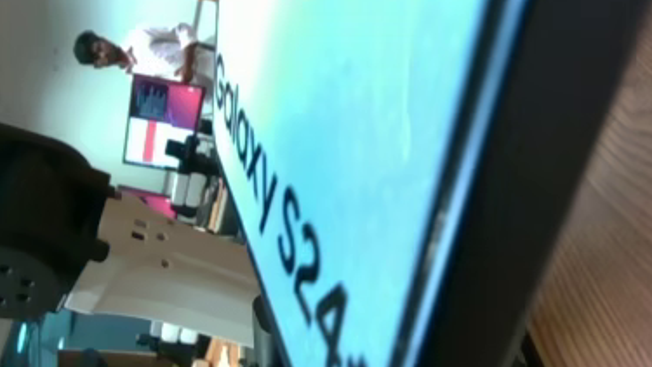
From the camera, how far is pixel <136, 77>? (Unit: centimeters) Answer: about 355.9 centimeters
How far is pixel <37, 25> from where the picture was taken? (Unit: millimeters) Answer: about 4140 millimeters
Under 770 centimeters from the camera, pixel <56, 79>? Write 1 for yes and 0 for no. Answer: 1
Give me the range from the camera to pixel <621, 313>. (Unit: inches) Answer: about 15.4 inches
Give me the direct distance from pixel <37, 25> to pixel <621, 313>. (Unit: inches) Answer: about 181.6 inches
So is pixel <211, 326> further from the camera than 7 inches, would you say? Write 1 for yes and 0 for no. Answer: 1
